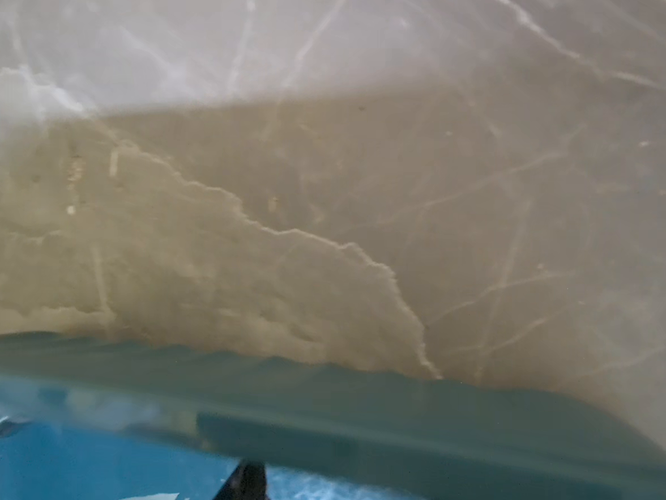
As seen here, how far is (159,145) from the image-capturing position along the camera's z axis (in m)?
0.125

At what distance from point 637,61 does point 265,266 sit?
107 mm

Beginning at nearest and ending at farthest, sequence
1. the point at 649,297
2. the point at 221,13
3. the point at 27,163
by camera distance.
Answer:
the point at 649,297 → the point at 221,13 → the point at 27,163

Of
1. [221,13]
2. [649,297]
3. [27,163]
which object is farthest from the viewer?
[27,163]

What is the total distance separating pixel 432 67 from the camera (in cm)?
10.3

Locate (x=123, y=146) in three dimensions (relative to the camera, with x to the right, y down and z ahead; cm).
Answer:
(-6.9, -3.2, 12.9)

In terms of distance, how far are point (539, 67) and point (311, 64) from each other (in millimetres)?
60

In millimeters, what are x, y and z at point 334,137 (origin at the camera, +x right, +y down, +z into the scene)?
(1, -30, 110)

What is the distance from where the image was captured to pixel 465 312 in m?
0.101

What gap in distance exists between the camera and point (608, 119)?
0.305 ft

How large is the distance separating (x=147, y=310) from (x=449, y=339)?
9.6cm

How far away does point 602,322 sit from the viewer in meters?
0.093

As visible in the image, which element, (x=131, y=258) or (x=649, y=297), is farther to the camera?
(x=131, y=258)

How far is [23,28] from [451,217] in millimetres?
159

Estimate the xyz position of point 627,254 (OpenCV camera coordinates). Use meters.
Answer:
(0.072, 0.001, 0.092)

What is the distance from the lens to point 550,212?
9.6 centimetres

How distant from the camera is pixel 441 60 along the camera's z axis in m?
0.103

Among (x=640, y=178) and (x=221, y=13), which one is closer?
(x=640, y=178)

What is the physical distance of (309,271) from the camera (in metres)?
0.112

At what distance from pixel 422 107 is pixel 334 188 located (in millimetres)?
31

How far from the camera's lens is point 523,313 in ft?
0.321

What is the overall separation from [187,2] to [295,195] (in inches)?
2.64
